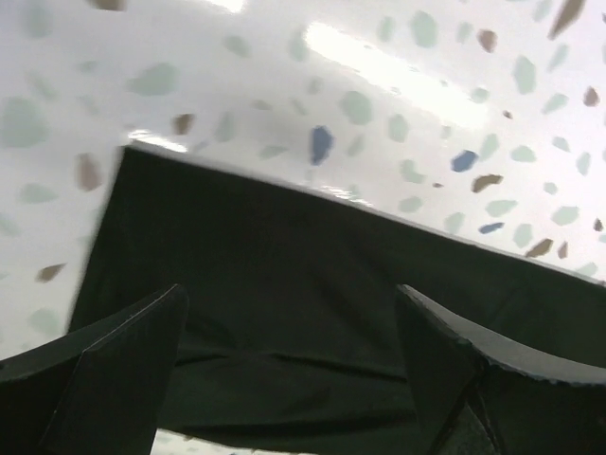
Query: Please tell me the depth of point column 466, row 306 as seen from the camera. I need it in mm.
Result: 270 mm.
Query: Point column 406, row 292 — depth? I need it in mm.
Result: 132 mm.
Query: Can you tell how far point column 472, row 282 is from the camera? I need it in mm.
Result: 261 mm.
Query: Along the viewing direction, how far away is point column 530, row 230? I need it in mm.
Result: 251 mm.
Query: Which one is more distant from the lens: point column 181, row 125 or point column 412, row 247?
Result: Point column 412, row 247.
